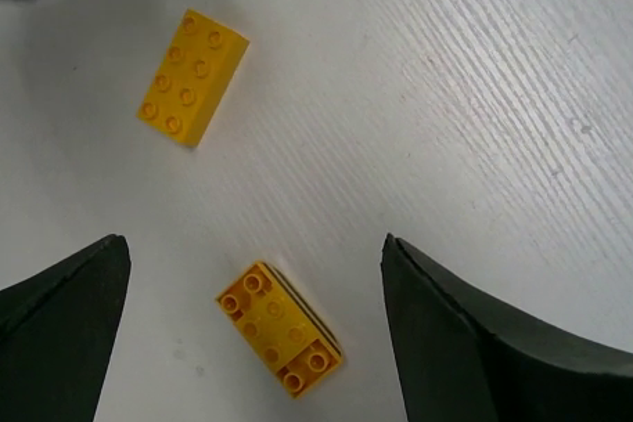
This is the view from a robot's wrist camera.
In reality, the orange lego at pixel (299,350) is 3.4cm wide.
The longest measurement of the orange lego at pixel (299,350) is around 6.1cm.
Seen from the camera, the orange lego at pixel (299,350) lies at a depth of 26.0cm.
